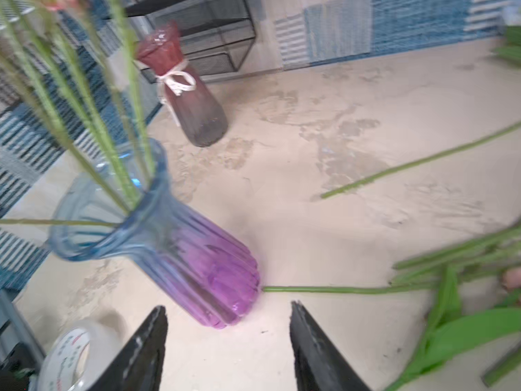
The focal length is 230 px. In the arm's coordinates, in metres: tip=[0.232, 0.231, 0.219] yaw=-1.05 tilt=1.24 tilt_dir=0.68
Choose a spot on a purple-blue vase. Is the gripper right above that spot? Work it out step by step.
Purple-blue vase: at (199, 264)
Going straight down, the gripper lands at: (311, 374)
Gap right in the picture ≈ -0.063 m
Gap up in the picture ≈ 0.069 m
Picture right, in the arm's axes = (cos(yaw), sin(yaw)) = (cos(-1.05), sin(-1.05)) = (0.498, -0.867)
Picture up, in the arm's axes = (-sin(yaw), cos(yaw)) = (0.867, 0.498)
Move = gap right × picture right + gap up × picture up = -0.063 × (0.498, -0.867) + 0.069 × (0.867, 0.498) = (0.028, 0.089) m
New position = tip + move = (0.232, 0.231) + (0.028, 0.089) = (0.260, 0.320) m
Distance to move = √(0.028² + 0.089²) = 0.093 m
Lined up (within 0.02 m)? 0.093 ≥ 0.02, so no
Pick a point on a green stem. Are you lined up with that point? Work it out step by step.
Green stem: at (405, 166)
Going straight down, the gripper lands at: (311, 374)
Gap right in the picture ≈ 0.175 m
Gap up in the picture ≈ 0.202 m
Picture right, in the arm's axes = (cos(yaw), sin(yaw)) = (cos(-1.05), sin(-1.05)) = (0.498, -0.867)
Picture up, in the arm's axes = (-sin(yaw), cos(yaw)) = (0.867, 0.498)
Move = gap right × picture right + gap up × picture up = 0.175 × (0.498, -0.867) + 0.202 × (0.867, 0.498) = (0.262, -0.051) m
New position = tip + move = (0.232, 0.231) + (0.262, -0.051) = (0.494, 0.180) m
Distance to move = √(0.262² + (-0.051)²) = 0.267 m
Lined up (within 0.02 m)? 0.267 ≥ 0.02, so no
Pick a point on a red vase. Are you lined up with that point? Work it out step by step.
Red vase: at (196, 110)
Going straight down, the gripper lands at: (311, 374)
Gap right in the picture ≈ -0.116 m
Gap up in the picture ≈ 0.403 m
Picture right, in the arm's axes = (cos(yaw), sin(yaw)) = (cos(-1.05), sin(-1.05)) = (0.498, -0.867)
Picture up, in the arm's axes = (-sin(yaw), cos(yaw)) = (0.867, 0.498)
Move = gap right × picture right + gap up × picture up = -0.116 × (0.498, -0.867) + 0.403 × (0.867, 0.498) = (0.292, 0.301) m
New position = tip + move = (0.232, 0.231) + (0.292, 0.301) = (0.524, 0.532) m
Distance to move = √(0.292² + 0.301²) = 0.419 m
Lined up (within 0.02 m)? 0.419 ≥ 0.02, so no
